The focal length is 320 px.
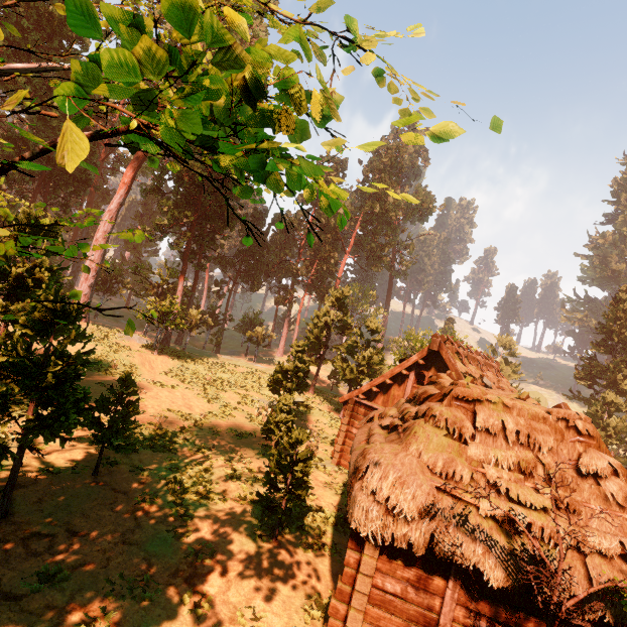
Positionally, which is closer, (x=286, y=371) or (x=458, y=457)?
(x=458, y=457)

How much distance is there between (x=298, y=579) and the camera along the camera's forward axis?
30.4 feet

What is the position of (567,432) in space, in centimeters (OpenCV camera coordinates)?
(606, 286, 779)

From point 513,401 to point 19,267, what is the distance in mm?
19169

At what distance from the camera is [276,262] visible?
2290 inches

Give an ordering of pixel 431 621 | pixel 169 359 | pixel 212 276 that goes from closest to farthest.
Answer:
pixel 431 621, pixel 169 359, pixel 212 276

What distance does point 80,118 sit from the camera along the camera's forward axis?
10.9ft

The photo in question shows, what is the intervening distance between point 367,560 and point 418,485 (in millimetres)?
1940

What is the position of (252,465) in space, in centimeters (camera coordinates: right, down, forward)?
(-296, 730, 1557)

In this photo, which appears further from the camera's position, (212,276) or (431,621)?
(212,276)

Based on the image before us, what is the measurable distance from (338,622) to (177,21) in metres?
9.96

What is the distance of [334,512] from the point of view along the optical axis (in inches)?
516

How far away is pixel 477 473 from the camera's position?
23.5ft

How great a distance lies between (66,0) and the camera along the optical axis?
2635 millimetres

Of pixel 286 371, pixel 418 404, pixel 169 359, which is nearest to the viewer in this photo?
pixel 418 404

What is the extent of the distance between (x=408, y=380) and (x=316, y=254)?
4222 cm

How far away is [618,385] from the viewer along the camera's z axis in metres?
39.9

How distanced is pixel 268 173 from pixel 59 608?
9.78m

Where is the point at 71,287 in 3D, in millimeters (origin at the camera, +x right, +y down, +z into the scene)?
(-29401, -3138, 38826)

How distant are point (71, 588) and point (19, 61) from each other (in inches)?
1802

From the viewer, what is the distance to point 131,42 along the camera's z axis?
119 inches

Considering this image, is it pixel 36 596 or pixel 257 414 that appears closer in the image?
pixel 36 596

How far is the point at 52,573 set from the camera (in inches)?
295
